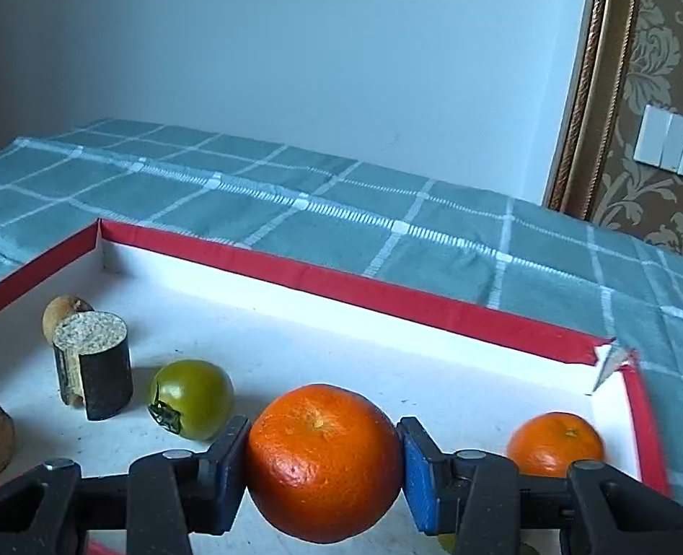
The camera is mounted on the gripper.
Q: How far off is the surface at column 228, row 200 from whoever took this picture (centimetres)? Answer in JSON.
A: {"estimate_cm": 46.8}
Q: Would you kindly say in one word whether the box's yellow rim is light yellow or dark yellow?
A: Red
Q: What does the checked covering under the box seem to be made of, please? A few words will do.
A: Woven fabric
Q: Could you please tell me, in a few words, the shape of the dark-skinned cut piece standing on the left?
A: A short cylinder
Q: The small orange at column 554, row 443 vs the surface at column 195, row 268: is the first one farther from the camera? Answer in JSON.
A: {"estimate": false}
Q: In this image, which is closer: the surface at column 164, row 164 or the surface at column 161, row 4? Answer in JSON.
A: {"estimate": "surface at column 164, row 164"}
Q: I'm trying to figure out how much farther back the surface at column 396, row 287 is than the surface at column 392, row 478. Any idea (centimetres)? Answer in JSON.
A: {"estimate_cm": 17.3}
